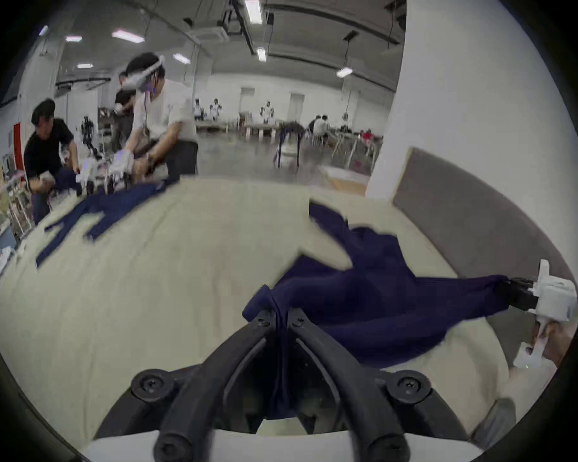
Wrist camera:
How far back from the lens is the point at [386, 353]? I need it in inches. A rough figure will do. That's 7 in.
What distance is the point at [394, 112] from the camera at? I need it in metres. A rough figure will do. Roughly 1.05 m from the viewpoint.
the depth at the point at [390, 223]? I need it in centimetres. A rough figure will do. Maybe 74 cm.
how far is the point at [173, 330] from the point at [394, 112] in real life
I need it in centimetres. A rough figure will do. 169 cm
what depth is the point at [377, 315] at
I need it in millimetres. 322 mm or so.
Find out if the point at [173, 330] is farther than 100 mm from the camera Yes.
